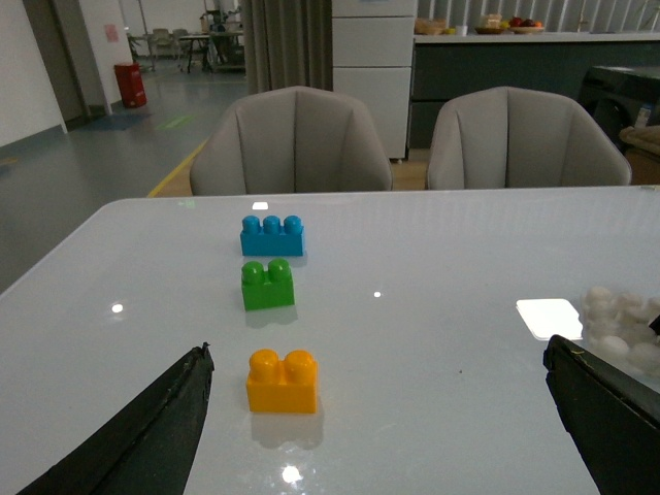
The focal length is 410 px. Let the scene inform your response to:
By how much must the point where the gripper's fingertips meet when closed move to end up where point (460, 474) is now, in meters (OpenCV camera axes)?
(0.098, 0.160, 0.234)

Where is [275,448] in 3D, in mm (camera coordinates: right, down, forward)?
(-47, 170, 359)

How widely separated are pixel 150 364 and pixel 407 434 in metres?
0.284

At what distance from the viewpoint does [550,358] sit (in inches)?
3.83

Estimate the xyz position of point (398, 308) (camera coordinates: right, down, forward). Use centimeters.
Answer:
(8.8, 7.1, 52.8)

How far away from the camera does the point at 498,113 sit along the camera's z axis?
102.6cm

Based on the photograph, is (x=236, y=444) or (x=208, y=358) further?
(x=236, y=444)

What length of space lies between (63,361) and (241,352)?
0.204m

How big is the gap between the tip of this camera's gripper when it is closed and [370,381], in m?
0.341

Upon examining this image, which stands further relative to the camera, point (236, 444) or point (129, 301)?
point (129, 301)

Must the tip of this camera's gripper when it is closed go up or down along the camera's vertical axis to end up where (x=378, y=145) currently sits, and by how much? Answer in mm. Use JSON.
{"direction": "up", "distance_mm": 279}

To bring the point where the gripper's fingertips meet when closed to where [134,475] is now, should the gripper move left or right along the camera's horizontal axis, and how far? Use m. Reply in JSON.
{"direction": "left", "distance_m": 0.041}

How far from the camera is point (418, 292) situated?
560 mm

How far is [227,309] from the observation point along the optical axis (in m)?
0.533

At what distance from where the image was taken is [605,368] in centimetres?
8.3

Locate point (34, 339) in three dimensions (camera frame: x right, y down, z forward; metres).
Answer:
(-0.361, 0.105, 0.498)

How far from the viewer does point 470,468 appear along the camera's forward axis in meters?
0.339

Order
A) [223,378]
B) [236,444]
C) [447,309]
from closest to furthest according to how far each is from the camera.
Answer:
[236,444]
[223,378]
[447,309]

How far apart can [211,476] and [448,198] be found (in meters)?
0.696

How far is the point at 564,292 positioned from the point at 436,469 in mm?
332

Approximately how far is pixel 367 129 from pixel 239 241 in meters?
0.471

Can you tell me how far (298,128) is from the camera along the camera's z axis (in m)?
1.042

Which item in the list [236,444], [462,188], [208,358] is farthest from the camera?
[462,188]

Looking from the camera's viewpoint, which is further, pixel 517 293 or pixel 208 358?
pixel 517 293

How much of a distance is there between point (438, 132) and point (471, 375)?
2.367 ft

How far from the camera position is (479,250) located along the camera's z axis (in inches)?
26.16

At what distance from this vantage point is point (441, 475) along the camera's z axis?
0.335 m
